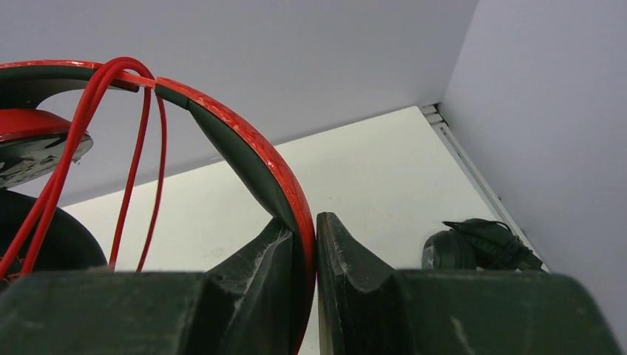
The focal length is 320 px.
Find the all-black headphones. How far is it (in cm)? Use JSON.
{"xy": [480, 244], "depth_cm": 47.5}
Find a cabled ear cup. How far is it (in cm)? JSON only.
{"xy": [70, 251], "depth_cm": 17.1}
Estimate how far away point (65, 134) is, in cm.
15.7
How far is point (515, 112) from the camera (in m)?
0.559
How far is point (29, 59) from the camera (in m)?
0.432
